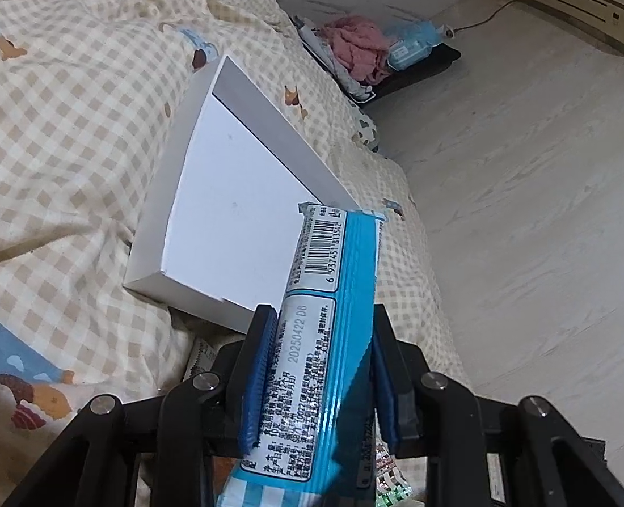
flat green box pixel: not in view
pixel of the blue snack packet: (323, 351)
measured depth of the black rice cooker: not found
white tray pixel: (239, 203)
